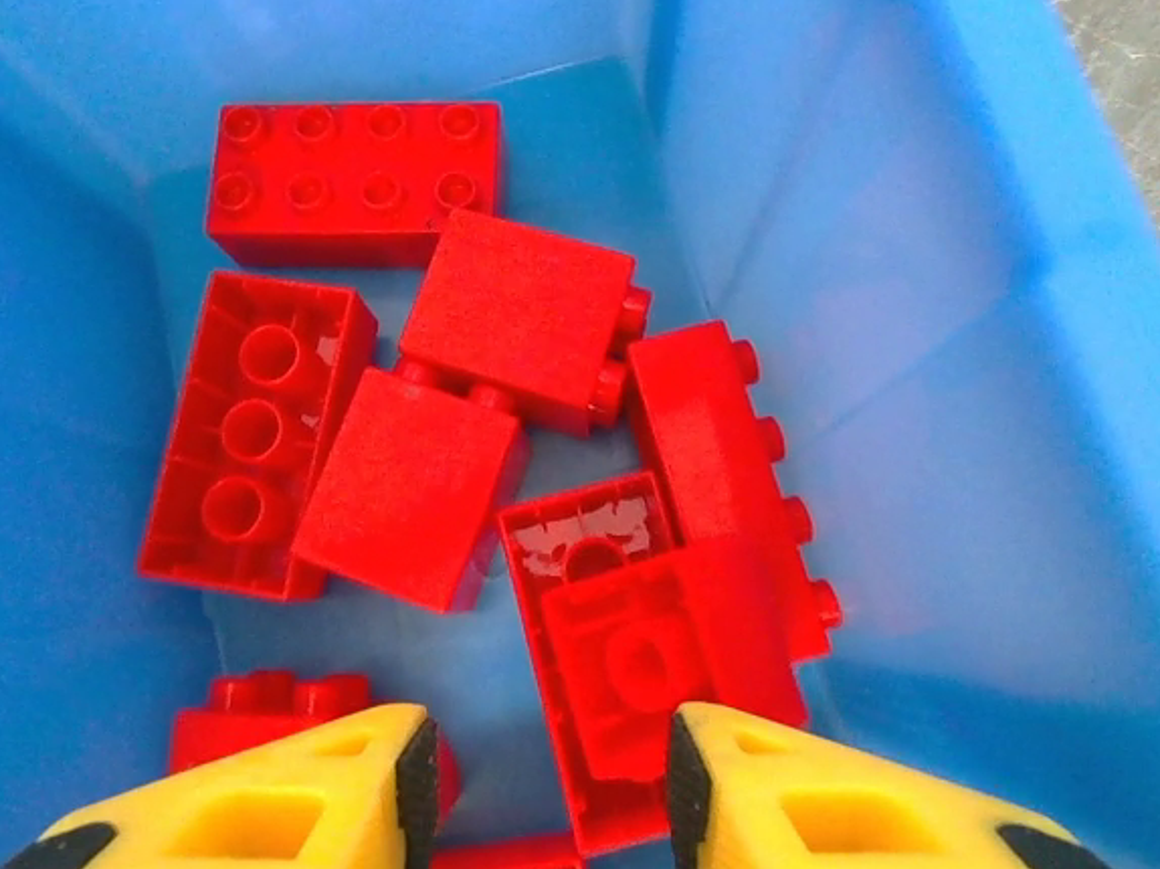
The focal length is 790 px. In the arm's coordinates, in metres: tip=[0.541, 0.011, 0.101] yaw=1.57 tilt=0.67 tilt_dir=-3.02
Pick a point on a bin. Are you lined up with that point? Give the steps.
Bin: at (849, 160)
Where the gripper would land if lowered vertically: (574, 703)
Offset right in the image ≈ 0.038 m
Offset up in the image ≈ 0.070 m
Image right, in the arm's axes = (cos(yaw), sin(yaw)) = (cos(1.57), sin(1.57)) = (0.001, 1.000)
Image up, in the arm's axes = (-sin(yaw), cos(yaw)) = (-1.000, 0.001)
Move = offset right * image right + offset up * image up = 0.038 * (0.001, 1.000) + 0.070 * (-1.000, 0.001) = (-0.070, 0.038) m
New position = tip + move = (0.541, 0.011) + (-0.070, 0.038) = (0.471, 0.049) m
Length of the move = sqrt((-0.070)^2 + 0.038^2) = 0.080 m
Lined up (within 0.02 m)? 0.080 >= 0.02, so no
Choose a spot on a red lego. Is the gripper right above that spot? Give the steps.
Red lego: at (314, 184)
Where the gripper would land if lowered vertically: (574, 703)
Offset right in the image ≈ -0.057 m
Offset up in the image ≈ 0.104 m
Image right, in the arm's axes = (cos(yaw), sin(yaw)) = (cos(1.57), sin(1.57)) = (0.001, 1.000)
Image up, in the arm's axes = (-sin(yaw), cos(yaw)) = (-1.000, 0.001)
Move = offset right * image right + offset up * image up = -0.057 * (0.001, 1.000) + 0.104 * (-1.000, 0.001) = (-0.104, -0.057) m
New position = tip + move = (0.541, 0.011) + (-0.104, -0.057) = (0.437, -0.046) m
Length of the move = sqrt((-0.104)^2 + (-0.057)^2) = 0.119 m
Lined up (within 0.02 m)? 0.119 >= 0.02, so no
